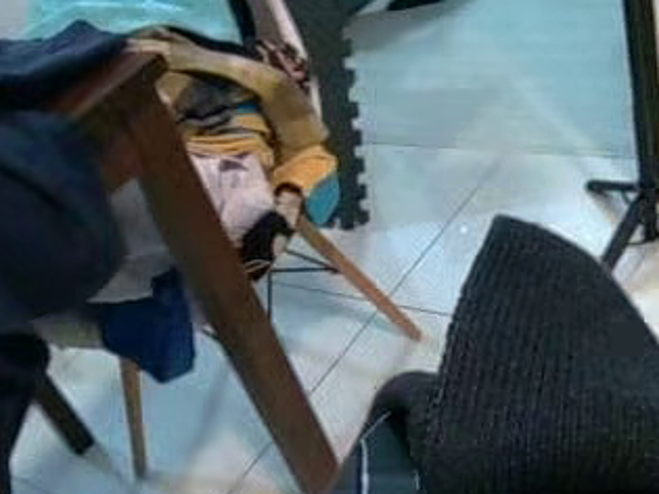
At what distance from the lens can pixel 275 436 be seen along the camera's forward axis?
2.872 feet

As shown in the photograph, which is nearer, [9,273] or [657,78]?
[9,273]

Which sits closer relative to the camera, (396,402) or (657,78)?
(396,402)

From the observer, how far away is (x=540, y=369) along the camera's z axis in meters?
0.08

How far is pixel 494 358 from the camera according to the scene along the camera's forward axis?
7.9 cm

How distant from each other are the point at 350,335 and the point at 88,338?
492 millimetres

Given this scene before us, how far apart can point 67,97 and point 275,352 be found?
1.018 feet

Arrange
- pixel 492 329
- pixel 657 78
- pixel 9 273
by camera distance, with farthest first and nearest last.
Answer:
pixel 657 78, pixel 9 273, pixel 492 329

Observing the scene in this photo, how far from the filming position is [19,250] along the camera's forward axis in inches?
22.72

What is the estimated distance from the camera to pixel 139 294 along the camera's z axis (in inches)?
35.10

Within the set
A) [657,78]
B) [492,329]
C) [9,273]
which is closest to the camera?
[492,329]

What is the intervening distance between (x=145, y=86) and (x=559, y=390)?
0.65 meters

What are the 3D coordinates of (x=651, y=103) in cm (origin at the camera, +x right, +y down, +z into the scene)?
(48.0, -21.2, 126.6)

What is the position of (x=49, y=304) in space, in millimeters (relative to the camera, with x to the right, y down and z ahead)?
(-191, 40, 596)

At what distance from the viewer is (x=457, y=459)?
0.07 m

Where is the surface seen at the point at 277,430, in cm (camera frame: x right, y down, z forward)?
(-5.3, 18.8, 86.8)

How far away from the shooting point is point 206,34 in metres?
0.97

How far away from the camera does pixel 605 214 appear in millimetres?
1416

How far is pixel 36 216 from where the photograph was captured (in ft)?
1.92

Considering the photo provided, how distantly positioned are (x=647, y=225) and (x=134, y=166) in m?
0.88

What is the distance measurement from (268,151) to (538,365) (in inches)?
37.66

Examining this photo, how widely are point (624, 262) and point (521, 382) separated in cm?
126.8

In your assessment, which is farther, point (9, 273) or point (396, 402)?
point (9, 273)
